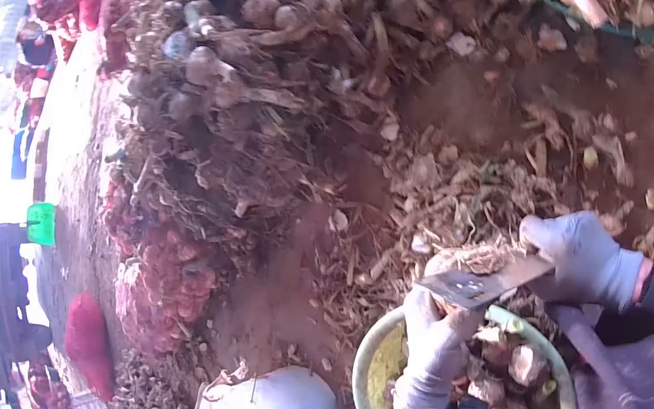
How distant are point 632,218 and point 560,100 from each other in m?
0.217

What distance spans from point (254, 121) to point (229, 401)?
1.607 ft

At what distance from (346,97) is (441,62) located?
0.181 meters

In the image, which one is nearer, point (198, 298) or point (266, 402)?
point (266, 402)

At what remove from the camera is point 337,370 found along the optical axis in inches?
28.34

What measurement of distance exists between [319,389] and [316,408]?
0.167ft

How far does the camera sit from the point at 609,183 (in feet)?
1.383

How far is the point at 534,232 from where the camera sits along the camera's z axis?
279 mm

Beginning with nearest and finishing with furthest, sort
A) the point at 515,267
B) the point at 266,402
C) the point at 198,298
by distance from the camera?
the point at 515,267 < the point at 266,402 < the point at 198,298

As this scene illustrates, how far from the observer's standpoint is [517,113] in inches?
19.88

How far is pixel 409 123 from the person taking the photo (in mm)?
626

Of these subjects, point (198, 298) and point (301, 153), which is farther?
point (198, 298)

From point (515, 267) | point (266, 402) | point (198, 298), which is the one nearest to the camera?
point (515, 267)

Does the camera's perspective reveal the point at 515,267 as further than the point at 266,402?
No

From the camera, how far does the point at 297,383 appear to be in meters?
0.711

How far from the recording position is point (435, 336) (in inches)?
10.98

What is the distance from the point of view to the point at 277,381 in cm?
70.9

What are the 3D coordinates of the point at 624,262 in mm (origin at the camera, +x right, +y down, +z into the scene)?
(262, 49, 244)

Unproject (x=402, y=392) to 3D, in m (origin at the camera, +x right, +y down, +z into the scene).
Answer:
(0.062, 0.176, 0.307)

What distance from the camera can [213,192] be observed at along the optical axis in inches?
29.06

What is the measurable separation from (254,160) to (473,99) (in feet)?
1.258

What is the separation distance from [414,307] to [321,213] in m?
0.448

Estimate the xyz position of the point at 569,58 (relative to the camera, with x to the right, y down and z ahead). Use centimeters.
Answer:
(36.3, -24.8, 45.5)
